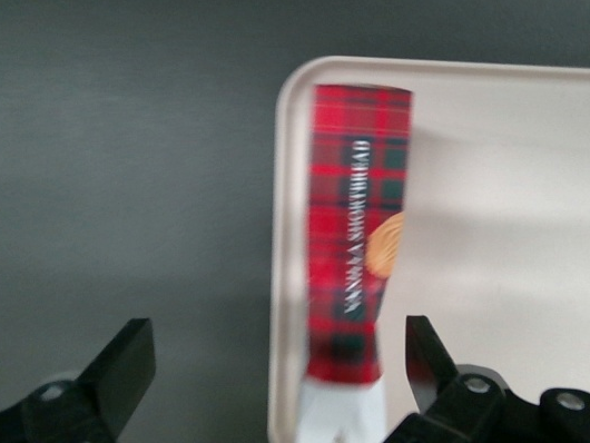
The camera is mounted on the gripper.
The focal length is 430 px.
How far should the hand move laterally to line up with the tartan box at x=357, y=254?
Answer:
31 mm right
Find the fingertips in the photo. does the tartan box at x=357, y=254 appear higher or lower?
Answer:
Higher
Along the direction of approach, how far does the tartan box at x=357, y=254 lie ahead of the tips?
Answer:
8 mm
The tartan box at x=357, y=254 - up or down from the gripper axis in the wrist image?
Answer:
Up
